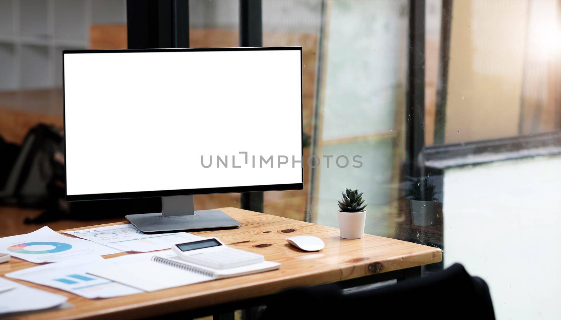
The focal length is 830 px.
How far is the spiral notebook at pixel (x=168, y=272) from where the picture was taken?
(A) 1.47m
(B) 0.74m
Answer: A
How far is the white calculator at pixel (x=214, y=254) from where the picture was taken?
(A) 1.52m
(B) 2.36m
Answer: A
How far is the computer monitor at pixel (x=182, y=128) from where the picture was taken?
(A) 0.26m
(B) 1.82m
(C) 0.95m
(D) 0.49m
Answer: B
How far is the printed chart document at pixel (x=132, y=238) from where the picture was taken?
(A) 1.06m
(B) 1.73m
Answer: B
How far is the white computer mouse at pixel (x=306, y=243) from where the picture was taken?
(A) 3.53m
(B) 7.63m
(C) 16.50m
(D) 1.63m
Answer: D
